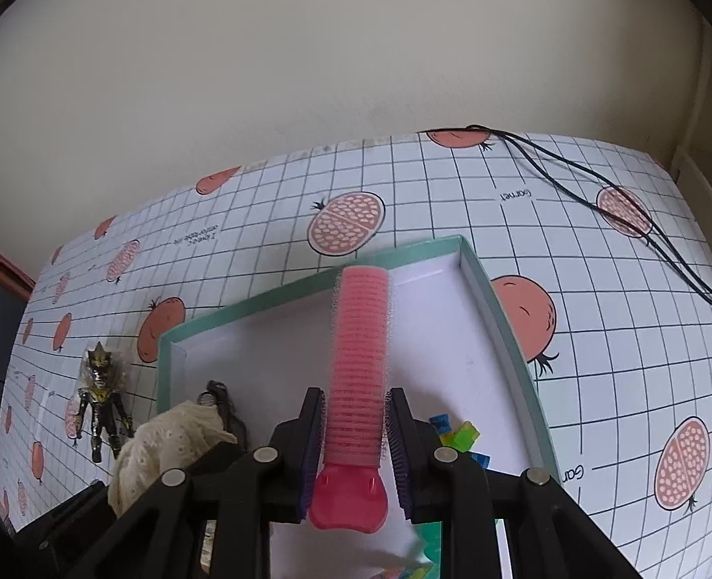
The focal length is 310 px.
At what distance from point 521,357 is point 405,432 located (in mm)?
84

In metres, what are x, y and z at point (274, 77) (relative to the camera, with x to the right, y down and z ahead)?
(-0.092, -0.250, 0.288)

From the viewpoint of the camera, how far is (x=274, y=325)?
211 mm

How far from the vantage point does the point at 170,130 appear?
33.6 centimetres

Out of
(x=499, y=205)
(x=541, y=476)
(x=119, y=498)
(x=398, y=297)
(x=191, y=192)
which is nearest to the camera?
(x=541, y=476)

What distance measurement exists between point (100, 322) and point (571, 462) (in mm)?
479

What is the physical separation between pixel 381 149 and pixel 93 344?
405 mm

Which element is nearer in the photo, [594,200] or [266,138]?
[594,200]

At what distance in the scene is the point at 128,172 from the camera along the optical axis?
0.39 metres

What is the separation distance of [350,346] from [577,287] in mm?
168

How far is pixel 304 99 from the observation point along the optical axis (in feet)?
1.03

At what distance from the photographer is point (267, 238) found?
0.27 meters

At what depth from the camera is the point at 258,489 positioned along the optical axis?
2.40 inches

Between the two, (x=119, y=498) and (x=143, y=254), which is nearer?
(x=119, y=498)

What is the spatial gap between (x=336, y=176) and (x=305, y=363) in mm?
183

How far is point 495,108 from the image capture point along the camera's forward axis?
0.29 metres

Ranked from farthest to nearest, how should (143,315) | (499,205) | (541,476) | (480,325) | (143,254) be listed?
(143,254) > (143,315) > (499,205) > (480,325) > (541,476)

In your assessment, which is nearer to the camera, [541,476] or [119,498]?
[541,476]

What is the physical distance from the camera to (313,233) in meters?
0.25

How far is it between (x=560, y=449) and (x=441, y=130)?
0.992ft

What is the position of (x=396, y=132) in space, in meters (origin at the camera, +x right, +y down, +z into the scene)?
(0.050, -0.195, 0.345)

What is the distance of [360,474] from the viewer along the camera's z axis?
0.327 feet

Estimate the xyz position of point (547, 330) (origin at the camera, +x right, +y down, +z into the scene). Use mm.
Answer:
(122, 23, 167)
